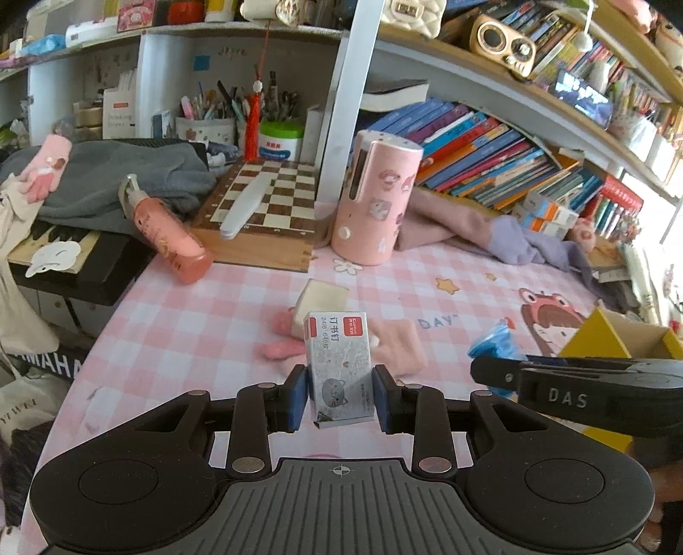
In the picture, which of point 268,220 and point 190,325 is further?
point 268,220

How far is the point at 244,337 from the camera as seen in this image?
28.2 cm

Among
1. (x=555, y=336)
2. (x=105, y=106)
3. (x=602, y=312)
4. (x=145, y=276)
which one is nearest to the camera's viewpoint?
(x=602, y=312)

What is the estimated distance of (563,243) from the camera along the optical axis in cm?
57.8

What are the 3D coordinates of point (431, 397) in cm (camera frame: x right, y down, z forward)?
(2.7, 3.2, 9.2)

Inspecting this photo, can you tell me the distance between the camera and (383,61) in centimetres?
57.8

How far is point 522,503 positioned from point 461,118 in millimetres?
621

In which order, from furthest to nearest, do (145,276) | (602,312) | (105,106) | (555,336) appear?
(105,106) → (555,336) → (145,276) → (602,312)

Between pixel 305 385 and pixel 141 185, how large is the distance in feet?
1.153

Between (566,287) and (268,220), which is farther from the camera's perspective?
(566,287)

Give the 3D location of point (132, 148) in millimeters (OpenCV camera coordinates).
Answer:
(-344, -236, 396)

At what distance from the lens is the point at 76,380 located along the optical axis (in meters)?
0.195

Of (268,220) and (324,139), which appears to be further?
(324,139)

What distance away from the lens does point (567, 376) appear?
0.110 meters

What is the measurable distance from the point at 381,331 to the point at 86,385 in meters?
0.276

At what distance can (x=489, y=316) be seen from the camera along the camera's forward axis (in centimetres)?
38.8

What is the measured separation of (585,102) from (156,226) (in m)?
0.746

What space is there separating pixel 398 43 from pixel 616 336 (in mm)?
546

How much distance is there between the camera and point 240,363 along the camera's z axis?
259mm

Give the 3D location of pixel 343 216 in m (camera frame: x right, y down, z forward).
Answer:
(0.000, -0.096, 0.386)

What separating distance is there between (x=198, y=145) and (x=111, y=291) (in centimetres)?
33.0

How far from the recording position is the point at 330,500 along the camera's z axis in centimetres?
5.1

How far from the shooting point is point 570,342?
273 millimetres
